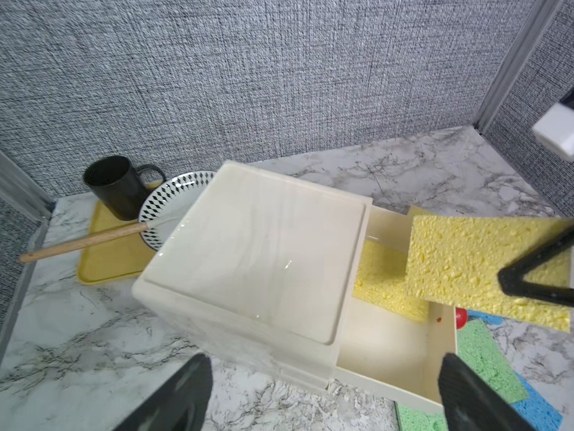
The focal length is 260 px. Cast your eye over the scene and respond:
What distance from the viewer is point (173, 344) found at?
0.437 meters

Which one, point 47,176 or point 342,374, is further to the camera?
point 47,176

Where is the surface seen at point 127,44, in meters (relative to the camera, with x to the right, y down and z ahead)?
(-0.270, -0.276, 0.494)

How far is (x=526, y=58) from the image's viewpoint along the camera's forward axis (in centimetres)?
59.0

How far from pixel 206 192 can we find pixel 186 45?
33.9cm

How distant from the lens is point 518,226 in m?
0.176

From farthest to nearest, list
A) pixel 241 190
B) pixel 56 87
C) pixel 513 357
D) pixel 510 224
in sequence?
1. pixel 56 87
2. pixel 513 357
3. pixel 241 190
4. pixel 510 224

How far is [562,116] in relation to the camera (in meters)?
0.153

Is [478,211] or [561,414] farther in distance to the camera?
[478,211]

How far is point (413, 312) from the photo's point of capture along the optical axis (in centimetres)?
28.1

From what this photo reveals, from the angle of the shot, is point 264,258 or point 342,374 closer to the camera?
point 342,374

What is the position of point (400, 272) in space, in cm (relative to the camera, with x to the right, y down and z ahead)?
(14.0, 6.6, 30.4)

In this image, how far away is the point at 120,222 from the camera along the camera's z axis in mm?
582

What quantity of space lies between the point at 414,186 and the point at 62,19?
0.704 metres

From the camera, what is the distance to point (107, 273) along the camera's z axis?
1.690ft

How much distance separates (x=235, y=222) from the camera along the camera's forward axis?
293 mm

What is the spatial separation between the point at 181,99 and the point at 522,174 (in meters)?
0.894

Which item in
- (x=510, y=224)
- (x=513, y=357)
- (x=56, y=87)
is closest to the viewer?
(x=510, y=224)

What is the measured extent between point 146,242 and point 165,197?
0.112m

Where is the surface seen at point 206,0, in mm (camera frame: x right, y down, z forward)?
(-132, -341, 467)

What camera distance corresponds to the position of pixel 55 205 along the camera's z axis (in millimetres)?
656

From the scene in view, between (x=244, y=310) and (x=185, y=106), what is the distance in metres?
0.484

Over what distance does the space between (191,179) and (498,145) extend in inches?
33.80
